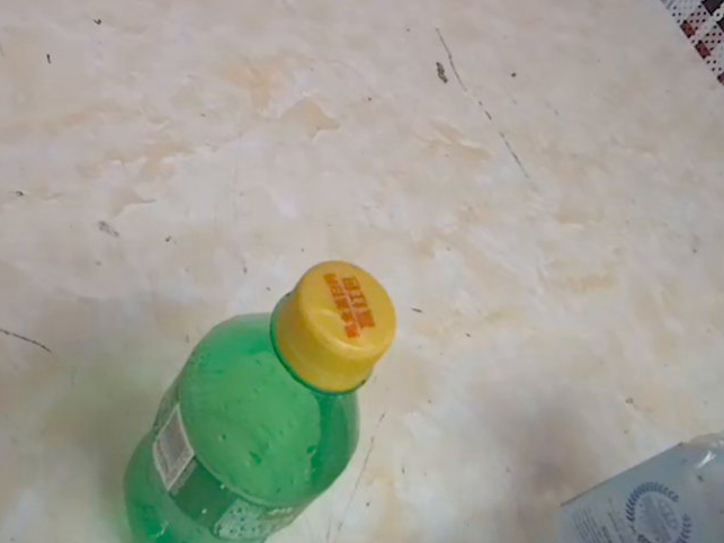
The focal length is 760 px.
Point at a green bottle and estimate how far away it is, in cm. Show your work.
Position in the image: (243, 455)
Endpoints: (179, 372), (345, 470)
Size in pixels = √((345 - 179)² + (470 - 372)²) = 193 px
Real size ≈ 5.9 cm
Depth = focal length · real size / size in pixels = 760 · 5.9 / 193 = 23.2 cm
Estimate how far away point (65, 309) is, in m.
0.351
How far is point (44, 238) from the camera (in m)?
0.367
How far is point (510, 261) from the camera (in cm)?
49.3
